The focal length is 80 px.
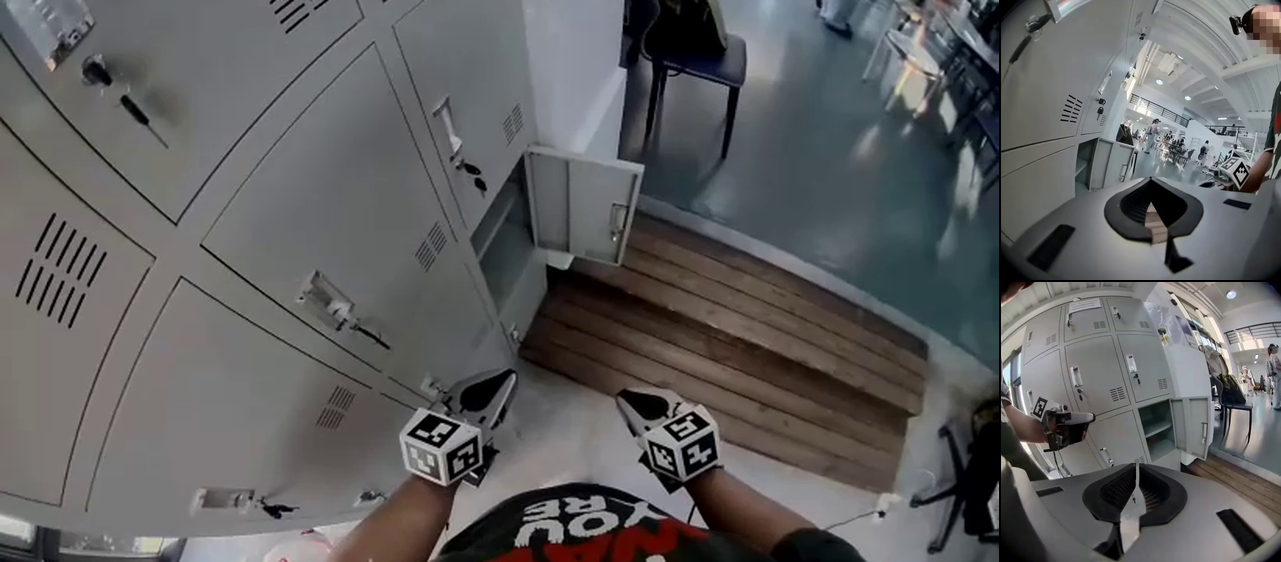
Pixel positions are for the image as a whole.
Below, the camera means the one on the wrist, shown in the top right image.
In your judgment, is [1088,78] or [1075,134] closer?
[1088,78]

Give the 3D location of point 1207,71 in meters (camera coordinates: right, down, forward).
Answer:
(1.323, -1.408, 1.076)

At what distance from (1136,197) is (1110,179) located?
586mm

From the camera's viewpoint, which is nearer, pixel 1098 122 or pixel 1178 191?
pixel 1178 191

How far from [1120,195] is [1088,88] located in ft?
0.889

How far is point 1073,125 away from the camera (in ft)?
0.643

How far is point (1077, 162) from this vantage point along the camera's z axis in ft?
1.537

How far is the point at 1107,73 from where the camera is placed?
26.0cm

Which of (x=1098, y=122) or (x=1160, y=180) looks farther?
(x=1098, y=122)

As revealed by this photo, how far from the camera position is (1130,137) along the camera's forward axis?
140.0 centimetres

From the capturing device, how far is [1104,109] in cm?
41.1

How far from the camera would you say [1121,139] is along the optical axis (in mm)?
1323

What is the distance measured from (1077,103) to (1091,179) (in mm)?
542

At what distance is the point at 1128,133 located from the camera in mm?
1384

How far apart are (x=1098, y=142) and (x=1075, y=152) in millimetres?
258

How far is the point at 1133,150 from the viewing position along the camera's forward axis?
1.905 ft

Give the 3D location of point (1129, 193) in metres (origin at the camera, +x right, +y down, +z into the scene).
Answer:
(-0.011, 0.052, 0.072)
